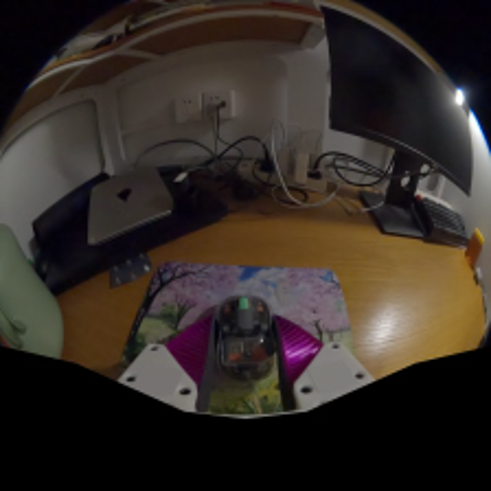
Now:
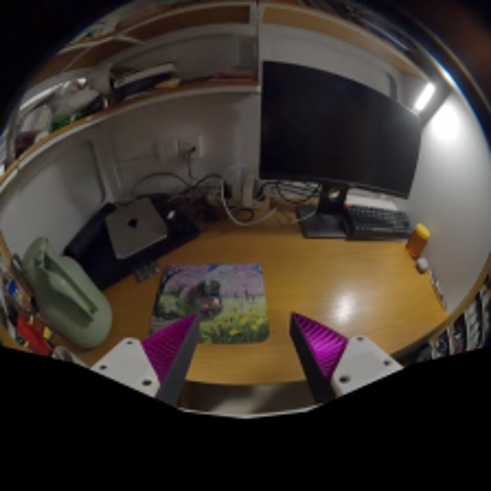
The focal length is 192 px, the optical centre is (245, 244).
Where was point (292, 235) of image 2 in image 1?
[366, 228]
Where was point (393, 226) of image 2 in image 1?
[457, 229]
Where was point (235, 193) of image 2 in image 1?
[281, 164]
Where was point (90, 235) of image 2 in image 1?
[67, 210]
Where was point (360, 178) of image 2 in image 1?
[440, 160]
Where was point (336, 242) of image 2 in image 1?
[415, 242]
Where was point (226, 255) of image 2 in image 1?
[273, 251]
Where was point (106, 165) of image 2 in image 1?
[109, 131]
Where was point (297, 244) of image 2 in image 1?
[376, 241]
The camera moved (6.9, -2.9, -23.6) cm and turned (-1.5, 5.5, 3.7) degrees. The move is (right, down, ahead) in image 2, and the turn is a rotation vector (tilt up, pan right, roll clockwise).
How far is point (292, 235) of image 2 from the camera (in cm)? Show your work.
In image 1: (366, 228)
Lens distortion: too large to triangulate
Estimated depth ~ 60.7 cm
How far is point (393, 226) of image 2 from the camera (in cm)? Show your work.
In image 1: (457, 229)
Lens distortion: too large to triangulate
Estimated depth ~ 57.6 cm
